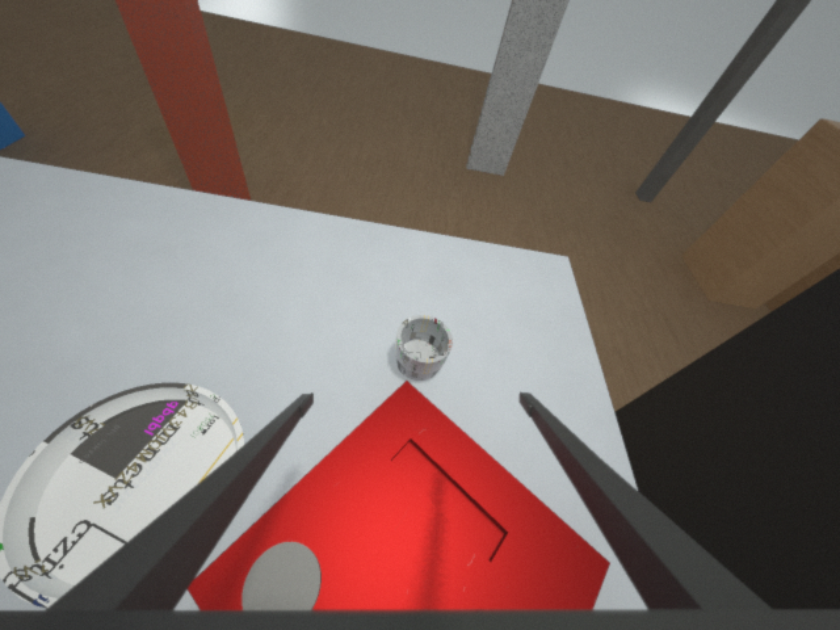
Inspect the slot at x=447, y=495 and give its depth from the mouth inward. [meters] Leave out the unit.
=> 0.008
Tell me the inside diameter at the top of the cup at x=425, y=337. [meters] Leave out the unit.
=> 0.040
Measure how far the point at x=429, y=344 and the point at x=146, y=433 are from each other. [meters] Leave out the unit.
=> 0.218
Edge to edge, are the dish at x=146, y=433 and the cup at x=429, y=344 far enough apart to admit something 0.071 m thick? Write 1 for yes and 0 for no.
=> 1
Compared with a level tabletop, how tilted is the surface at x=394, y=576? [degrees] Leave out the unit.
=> 0
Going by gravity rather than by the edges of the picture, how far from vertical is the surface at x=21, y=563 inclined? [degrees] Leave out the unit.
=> 14
